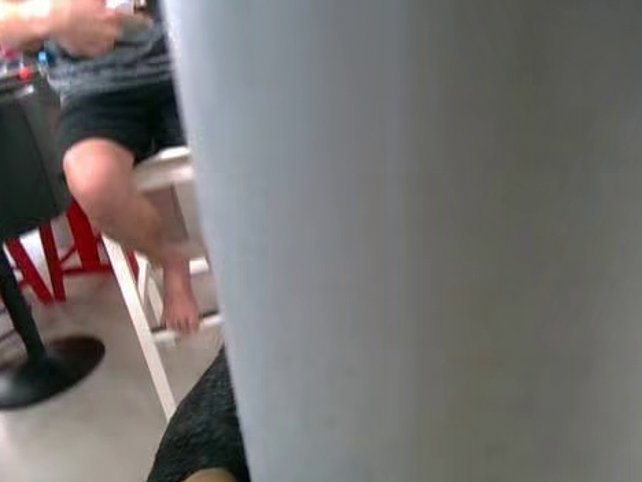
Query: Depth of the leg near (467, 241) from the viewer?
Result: 0.047 meters
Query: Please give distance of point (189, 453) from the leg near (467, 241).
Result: 0.045 meters
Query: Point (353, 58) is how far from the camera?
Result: 0.044 meters
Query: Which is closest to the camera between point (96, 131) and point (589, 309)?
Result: point (589, 309)
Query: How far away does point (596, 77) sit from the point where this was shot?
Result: 0.041 meters
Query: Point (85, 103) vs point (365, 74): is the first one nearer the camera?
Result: nope
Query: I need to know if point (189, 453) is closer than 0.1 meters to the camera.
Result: yep
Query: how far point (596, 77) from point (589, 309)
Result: 0.020 meters
